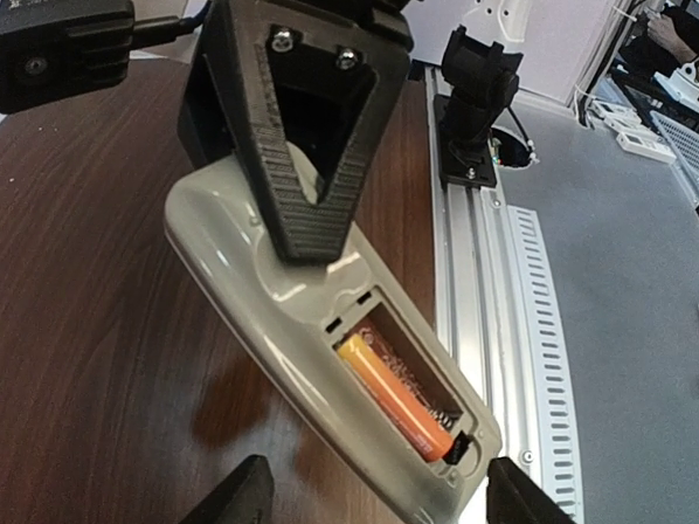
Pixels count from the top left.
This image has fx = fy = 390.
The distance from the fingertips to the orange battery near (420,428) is 2 centimeters.
